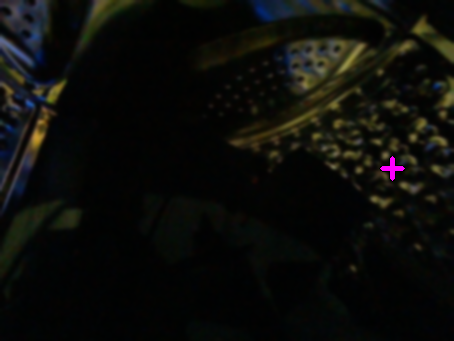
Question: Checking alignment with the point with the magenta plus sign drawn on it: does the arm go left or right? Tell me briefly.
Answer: My answer: right.

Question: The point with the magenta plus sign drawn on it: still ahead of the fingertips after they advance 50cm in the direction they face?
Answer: No.

